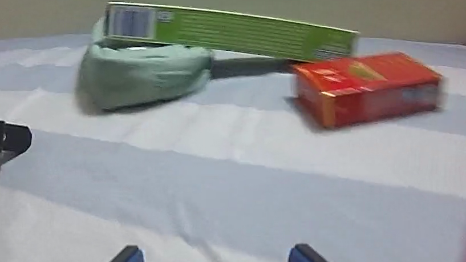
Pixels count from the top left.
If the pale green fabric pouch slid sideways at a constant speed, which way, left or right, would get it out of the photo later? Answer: right
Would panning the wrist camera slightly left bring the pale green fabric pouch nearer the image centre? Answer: yes
